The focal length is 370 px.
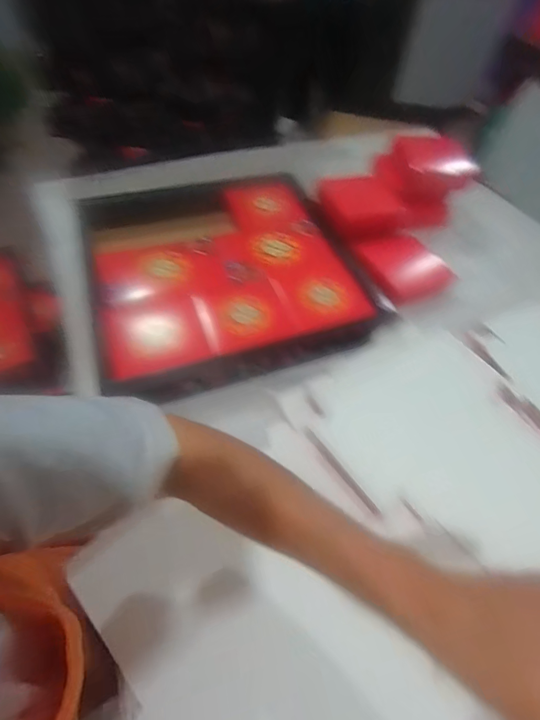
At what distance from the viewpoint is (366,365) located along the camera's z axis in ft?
1.740

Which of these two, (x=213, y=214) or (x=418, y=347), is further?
(x=213, y=214)

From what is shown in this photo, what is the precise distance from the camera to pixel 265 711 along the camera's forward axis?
0.330 metres

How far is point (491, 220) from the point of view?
2.502 feet

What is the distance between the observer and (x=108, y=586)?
36.5 cm

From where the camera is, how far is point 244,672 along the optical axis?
1.128ft

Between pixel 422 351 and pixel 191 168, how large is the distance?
2.523ft

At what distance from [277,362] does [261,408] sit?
7.4 centimetres

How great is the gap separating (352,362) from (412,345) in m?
0.088

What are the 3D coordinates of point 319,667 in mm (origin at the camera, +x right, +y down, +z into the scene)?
(46, 284, 345)

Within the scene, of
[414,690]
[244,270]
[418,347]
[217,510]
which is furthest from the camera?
[244,270]

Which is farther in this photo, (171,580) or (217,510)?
(171,580)

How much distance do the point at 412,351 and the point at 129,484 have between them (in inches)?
16.48

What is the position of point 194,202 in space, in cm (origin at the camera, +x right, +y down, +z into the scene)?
(-15.2, -31.8, 75.1)

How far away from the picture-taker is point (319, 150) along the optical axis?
1.077 m

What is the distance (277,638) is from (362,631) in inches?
3.20

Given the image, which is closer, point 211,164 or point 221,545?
point 221,545

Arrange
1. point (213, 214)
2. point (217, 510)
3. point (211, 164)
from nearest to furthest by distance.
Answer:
point (217, 510) < point (213, 214) < point (211, 164)

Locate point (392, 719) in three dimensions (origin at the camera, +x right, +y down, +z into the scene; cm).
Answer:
(10.7, 31.5, 32.7)

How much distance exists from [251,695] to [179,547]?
141mm

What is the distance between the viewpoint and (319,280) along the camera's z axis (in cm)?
62.5

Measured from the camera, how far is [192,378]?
0.502 metres

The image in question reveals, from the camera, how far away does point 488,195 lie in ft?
2.443
